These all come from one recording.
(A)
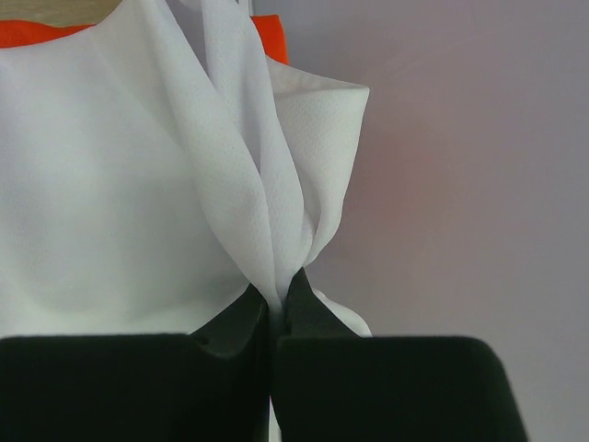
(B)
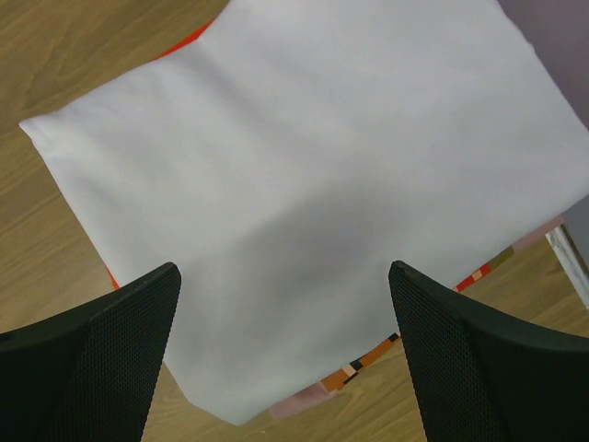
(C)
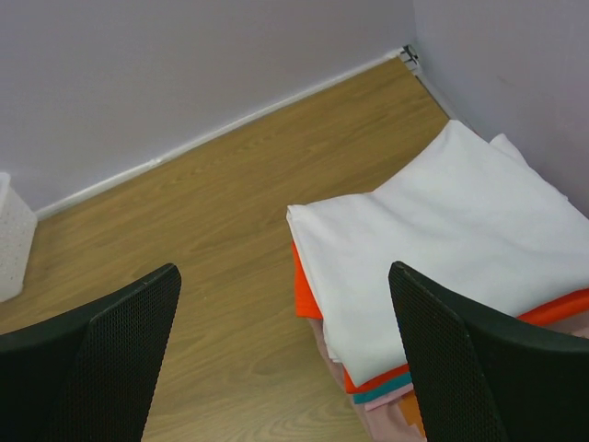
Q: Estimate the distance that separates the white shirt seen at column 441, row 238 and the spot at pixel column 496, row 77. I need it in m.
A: 0.254 m
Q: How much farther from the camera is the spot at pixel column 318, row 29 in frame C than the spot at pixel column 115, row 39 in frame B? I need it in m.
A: 0.321 m
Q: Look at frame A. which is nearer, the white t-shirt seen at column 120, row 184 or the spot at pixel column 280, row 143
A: The spot at pixel column 280, row 143
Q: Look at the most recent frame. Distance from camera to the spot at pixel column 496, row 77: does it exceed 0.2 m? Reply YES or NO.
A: YES
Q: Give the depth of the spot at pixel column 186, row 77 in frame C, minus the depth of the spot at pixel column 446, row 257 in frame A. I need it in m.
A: 0.385 m
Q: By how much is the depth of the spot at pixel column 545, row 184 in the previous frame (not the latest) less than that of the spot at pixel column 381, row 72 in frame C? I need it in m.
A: 0.463 m
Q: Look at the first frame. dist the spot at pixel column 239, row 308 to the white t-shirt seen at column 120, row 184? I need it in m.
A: 0.095 m
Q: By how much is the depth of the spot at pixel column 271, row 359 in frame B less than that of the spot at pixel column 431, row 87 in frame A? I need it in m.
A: 0.031 m
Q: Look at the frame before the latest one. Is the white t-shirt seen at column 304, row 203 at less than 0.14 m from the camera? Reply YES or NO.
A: NO
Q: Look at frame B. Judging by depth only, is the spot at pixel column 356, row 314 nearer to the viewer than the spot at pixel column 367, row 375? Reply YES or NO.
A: YES
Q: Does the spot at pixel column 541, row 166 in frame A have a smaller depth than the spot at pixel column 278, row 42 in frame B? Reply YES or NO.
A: YES
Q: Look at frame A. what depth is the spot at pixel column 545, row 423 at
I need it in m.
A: 0.221 m
